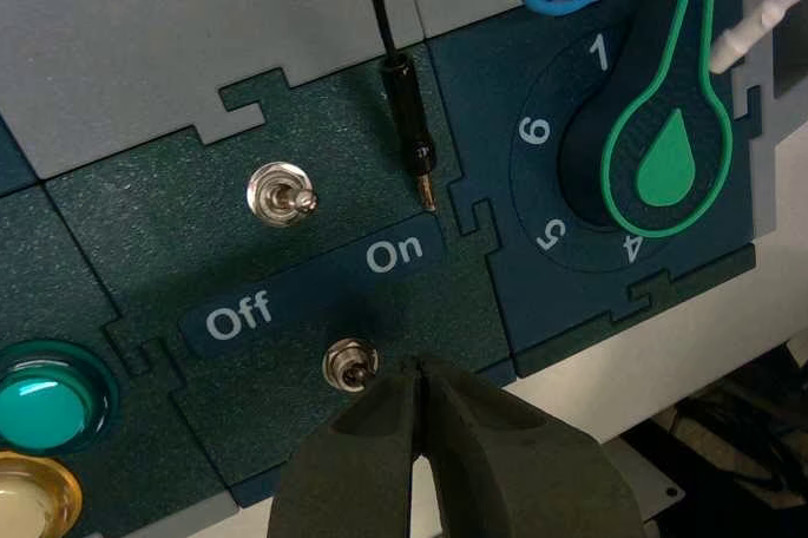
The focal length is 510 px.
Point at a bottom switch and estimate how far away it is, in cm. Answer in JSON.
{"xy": [349, 363], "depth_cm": 15.2}
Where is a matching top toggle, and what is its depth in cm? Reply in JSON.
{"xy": [278, 195], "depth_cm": 13.2}
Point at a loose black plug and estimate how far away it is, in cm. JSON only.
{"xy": [409, 112], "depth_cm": 11.7}
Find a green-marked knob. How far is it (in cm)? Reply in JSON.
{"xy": [656, 136], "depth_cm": 13.5}
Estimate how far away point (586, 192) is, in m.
0.144
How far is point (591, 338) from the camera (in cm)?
17.6
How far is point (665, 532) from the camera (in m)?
0.442
